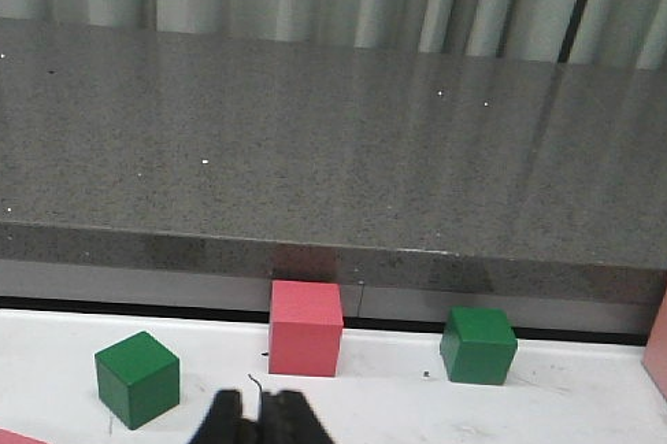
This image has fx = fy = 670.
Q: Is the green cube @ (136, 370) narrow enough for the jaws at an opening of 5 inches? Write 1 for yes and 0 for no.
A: 1
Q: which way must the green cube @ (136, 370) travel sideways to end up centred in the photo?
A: Right.
